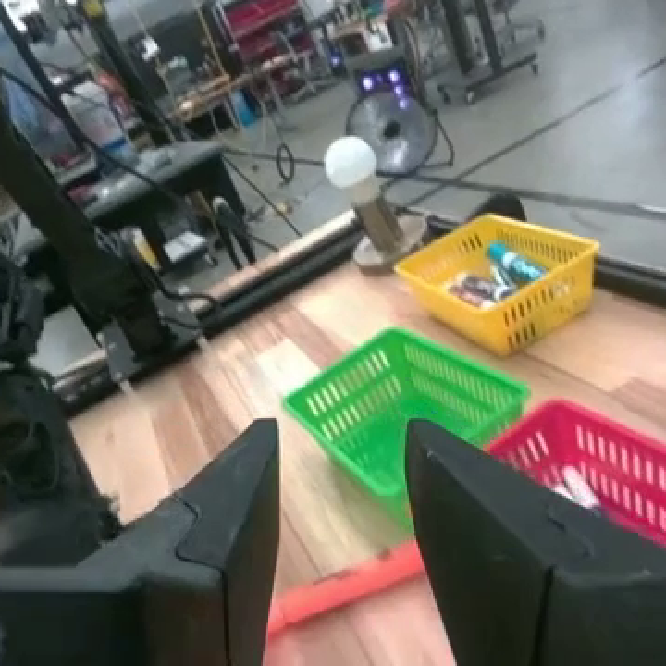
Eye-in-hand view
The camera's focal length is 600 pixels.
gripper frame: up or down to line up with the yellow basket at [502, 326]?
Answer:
down
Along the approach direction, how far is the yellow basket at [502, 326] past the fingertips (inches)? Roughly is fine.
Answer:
13
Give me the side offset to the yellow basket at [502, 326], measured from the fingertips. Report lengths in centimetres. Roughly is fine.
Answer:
right by 16
